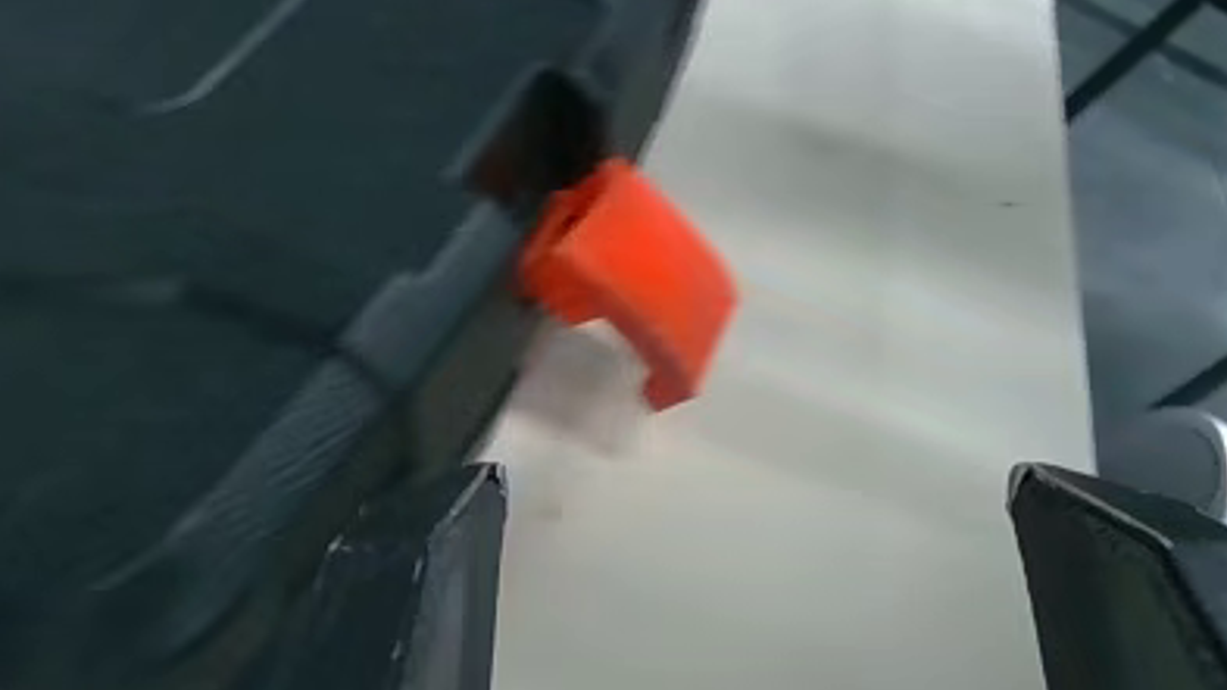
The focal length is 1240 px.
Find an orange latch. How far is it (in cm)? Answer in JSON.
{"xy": [610, 254], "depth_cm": 19.2}
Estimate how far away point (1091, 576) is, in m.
0.086
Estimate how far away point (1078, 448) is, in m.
0.257
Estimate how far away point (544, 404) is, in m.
0.232
